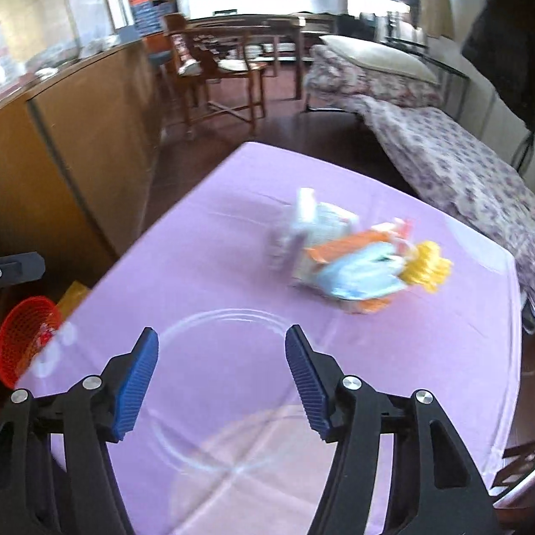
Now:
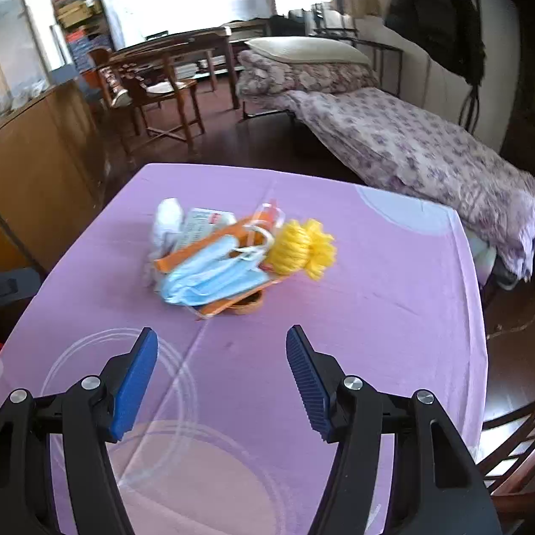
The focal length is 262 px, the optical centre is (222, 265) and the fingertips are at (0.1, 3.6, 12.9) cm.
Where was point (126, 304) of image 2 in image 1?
[250, 285]
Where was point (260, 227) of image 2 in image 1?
[403, 240]
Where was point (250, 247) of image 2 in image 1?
[396, 256]
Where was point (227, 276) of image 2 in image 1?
[377, 278]
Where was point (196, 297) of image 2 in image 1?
[356, 292]
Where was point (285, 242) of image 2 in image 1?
[422, 258]
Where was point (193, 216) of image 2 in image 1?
[323, 211]
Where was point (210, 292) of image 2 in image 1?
[366, 290]
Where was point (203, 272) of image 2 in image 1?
[361, 270]
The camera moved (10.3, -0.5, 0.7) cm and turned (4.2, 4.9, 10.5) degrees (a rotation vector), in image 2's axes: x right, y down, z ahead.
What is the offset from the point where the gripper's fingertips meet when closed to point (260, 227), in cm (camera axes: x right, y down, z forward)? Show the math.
In image 1: (403, 240)
Lens distortion: too large to triangulate
Estimated depth ≈ 19.3 cm
Right of the camera = (x − centre x) × depth ÷ focal length = (260 − 222) × 19.3 ÷ 262 = 2.8 cm
Down from the camera = (y − centre y) × depth ÷ focal length = (227 − 265) × 19.3 ÷ 262 = -2.8 cm
From the fingertips = (right, down, depth) − fingertips = (2.8, -2.8, 19.3) − (0.1, 3.6, 12.9) = (2.7, -6.4, 6.4) cm
Between the fingers? no
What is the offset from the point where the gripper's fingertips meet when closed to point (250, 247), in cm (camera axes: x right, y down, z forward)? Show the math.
In image 1: (396, 256)
Lens distortion: too large to triangulate
Estimated depth ≈ 18.5 cm
Right of the camera = (x − centre x) × depth ÷ focal length = (250 − 222) × 18.5 ÷ 262 = 2.0 cm
Down from the camera = (y − centre y) × depth ÷ focal length = (247 − 265) × 18.5 ÷ 262 = -1.3 cm
From the fingertips = (right, down, depth) − fingertips = (2.0, -1.3, 18.5) − (0.1, 3.6, 12.9) = (1.9, -4.9, 5.6) cm
Between the fingers? no
